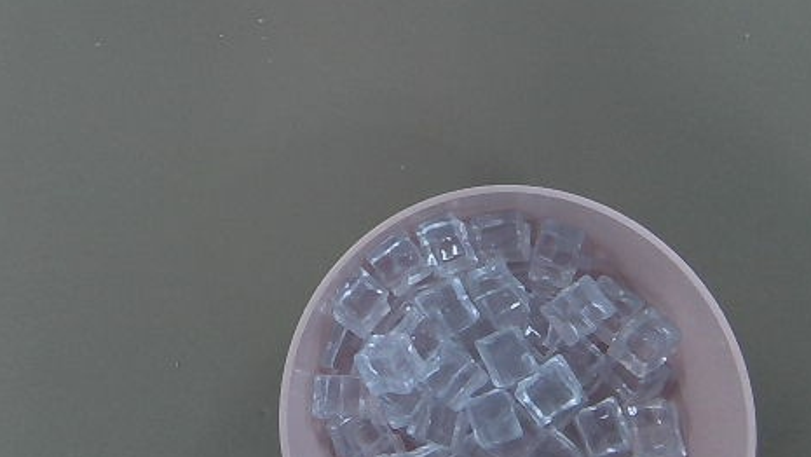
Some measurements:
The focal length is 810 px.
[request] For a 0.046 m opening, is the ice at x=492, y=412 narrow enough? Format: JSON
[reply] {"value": true}
